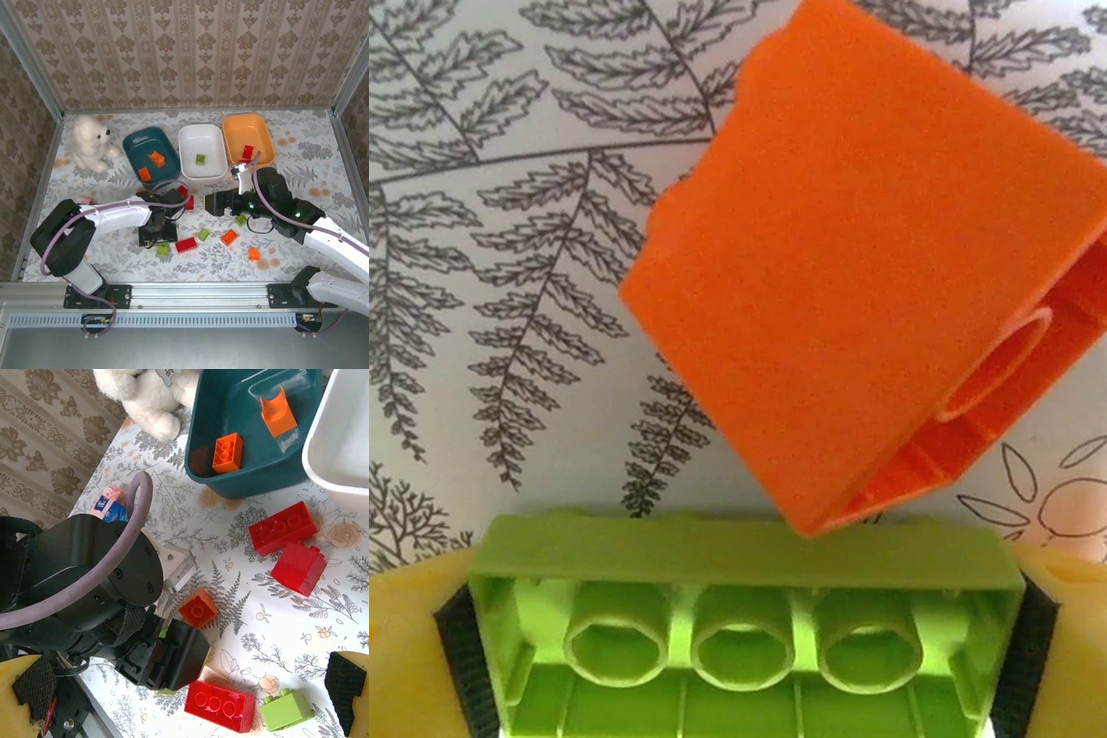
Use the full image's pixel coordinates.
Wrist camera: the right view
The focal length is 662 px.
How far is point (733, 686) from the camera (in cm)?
8.4
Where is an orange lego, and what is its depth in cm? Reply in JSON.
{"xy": [879, 248], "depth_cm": 4.5}
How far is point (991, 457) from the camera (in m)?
0.083
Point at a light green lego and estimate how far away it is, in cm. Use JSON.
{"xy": [742, 596], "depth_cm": 8.1}
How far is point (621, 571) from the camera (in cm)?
7.7
